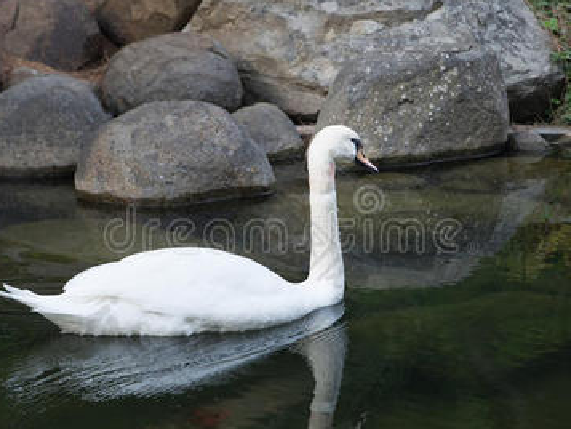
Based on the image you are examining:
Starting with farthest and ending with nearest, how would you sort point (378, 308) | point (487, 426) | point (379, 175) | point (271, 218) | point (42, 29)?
point (42, 29) → point (379, 175) → point (271, 218) → point (378, 308) → point (487, 426)

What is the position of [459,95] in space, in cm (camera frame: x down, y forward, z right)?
(-100, 868, 147)

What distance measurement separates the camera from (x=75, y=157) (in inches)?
322

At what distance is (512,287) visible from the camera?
531 centimetres

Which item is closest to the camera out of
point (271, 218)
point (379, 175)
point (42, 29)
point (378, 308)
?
point (378, 308)

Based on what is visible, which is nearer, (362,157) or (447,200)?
(362,157)

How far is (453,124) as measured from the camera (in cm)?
875

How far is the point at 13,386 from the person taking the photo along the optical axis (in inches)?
156

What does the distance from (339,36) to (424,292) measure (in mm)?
5309

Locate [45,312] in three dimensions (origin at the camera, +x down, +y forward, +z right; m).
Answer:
(0.41, 4.34, -1.01)

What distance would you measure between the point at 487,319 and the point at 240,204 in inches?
112

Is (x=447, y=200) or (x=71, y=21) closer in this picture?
(x=447, y=200)

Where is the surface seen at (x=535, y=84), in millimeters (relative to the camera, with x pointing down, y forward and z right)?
(-1256, 9922, 2405)

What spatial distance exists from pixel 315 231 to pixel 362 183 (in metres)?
3.07

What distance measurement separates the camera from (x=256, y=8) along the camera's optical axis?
10.1m

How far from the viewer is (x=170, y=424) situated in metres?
3.66

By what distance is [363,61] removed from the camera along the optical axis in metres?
8.90

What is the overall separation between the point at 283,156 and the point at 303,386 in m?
4.85

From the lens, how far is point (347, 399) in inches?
154

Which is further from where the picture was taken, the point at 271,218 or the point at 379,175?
the point at 379,175

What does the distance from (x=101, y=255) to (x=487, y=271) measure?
2.19 m

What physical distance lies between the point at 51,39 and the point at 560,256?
626 cm

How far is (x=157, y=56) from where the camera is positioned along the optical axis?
29.8 ft
